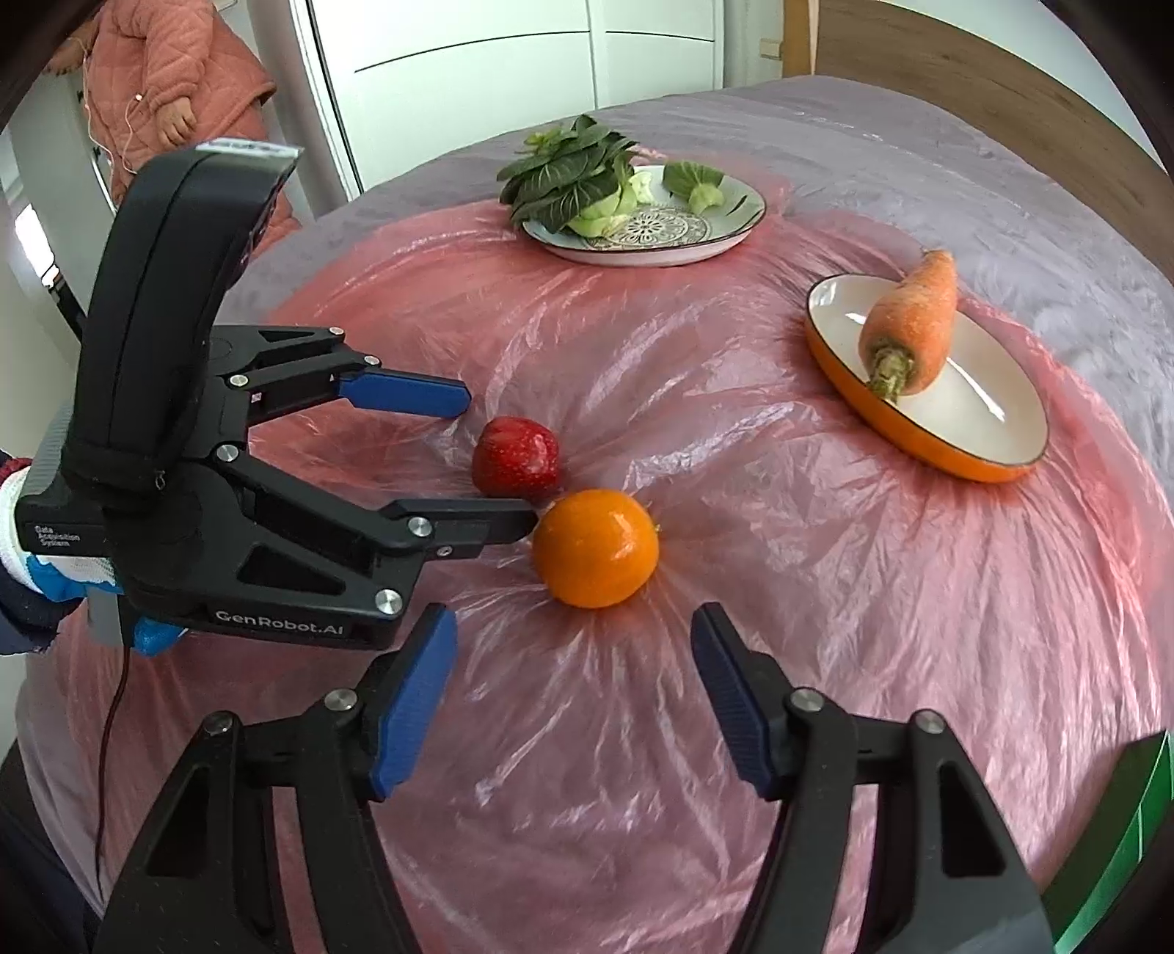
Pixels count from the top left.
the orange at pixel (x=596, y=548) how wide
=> 4.0 cm
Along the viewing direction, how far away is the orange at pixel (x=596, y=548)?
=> 14.0 cm
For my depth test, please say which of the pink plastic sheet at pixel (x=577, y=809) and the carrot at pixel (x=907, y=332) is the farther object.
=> the carrot
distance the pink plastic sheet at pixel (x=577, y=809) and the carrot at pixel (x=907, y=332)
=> 23.5 cm
